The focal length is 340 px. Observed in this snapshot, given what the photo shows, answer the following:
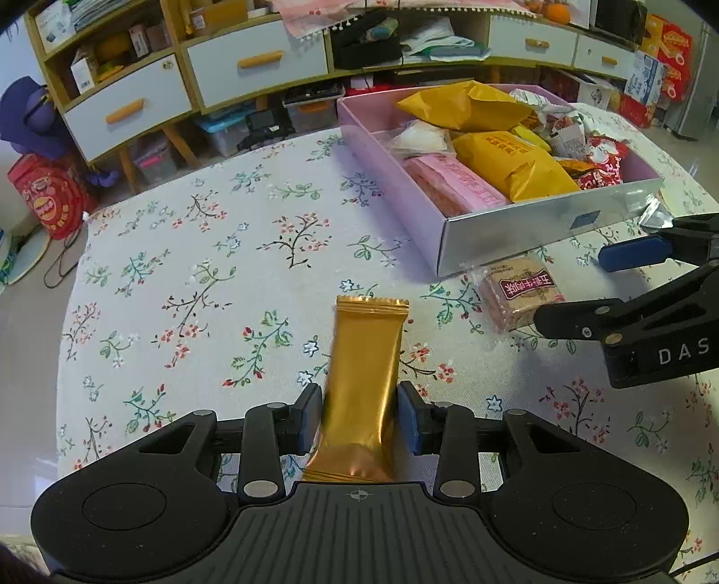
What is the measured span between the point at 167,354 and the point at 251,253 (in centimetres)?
9.1

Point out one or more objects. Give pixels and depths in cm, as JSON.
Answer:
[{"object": "long gold foil bar", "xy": [361, 390], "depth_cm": 14.9}, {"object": "counter", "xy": [189, 252], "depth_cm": 23.5}]

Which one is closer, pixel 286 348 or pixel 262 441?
pixel 262 441

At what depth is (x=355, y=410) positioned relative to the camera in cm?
14.4

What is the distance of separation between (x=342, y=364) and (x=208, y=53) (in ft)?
2.952

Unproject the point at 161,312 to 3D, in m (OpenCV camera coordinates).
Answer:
(-0.139, 0.001, 0.206)

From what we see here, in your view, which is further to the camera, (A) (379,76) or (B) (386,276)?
(A) (379,76)

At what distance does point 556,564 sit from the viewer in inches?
1.39

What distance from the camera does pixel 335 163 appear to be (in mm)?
282

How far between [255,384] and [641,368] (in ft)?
0.583

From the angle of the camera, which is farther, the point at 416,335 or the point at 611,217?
the point at 611,217

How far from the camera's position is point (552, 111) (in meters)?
0.247

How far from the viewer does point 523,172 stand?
188 mm

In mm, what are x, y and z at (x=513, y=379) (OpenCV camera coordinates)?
(81, 37, 163)

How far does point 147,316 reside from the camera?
0.205m

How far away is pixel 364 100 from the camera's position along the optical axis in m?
0.268

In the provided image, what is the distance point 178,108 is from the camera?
2.262ft

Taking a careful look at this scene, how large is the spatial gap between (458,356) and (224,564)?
155mm
